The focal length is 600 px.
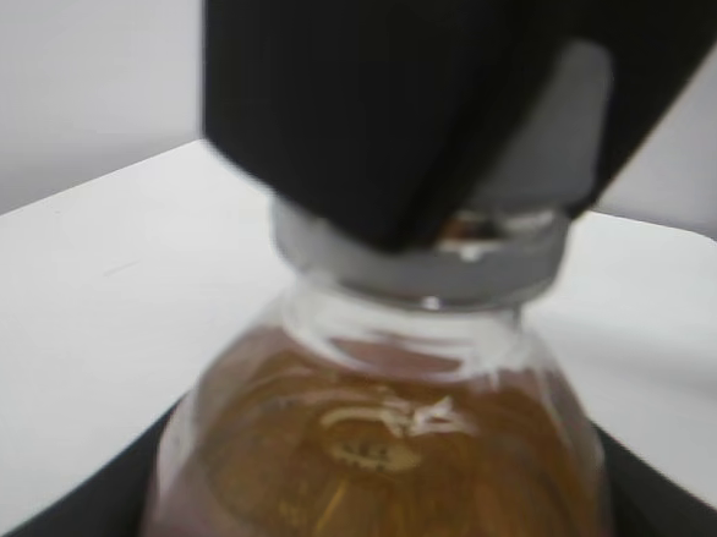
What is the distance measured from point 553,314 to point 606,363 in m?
0.059

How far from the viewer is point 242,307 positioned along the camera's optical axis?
41.7cm

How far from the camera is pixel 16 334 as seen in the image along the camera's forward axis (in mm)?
369

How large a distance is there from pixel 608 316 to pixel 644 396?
0.092 meters

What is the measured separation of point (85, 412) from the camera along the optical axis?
1.032 feet

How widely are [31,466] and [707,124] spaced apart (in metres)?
0.599

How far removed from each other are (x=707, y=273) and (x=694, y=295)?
0.051 m

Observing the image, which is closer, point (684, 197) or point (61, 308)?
point (61, 308)

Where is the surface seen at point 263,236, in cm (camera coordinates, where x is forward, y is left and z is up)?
(51.9, 8.2, 2.8)

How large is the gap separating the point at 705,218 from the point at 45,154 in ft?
2.136

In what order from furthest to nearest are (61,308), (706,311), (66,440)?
(706,311) > (61,308) > (66,440)

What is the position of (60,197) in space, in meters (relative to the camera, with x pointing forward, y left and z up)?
(0.557, 0.274, 0.066)

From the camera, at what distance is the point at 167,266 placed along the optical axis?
0.460 m

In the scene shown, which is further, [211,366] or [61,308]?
[61,308]

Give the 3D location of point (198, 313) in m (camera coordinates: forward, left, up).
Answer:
(0.405, 0.107, -0.030)

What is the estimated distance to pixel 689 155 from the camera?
22.94 inches

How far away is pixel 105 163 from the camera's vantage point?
0.652 metres

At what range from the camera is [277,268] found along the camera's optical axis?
471 millimetres

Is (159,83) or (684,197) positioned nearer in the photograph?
(684,197)

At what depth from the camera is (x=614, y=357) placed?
0.399 m

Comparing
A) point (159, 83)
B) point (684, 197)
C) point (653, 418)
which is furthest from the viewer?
point (159, 83)

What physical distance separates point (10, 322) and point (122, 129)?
1.106 feet

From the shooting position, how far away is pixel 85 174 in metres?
0.634
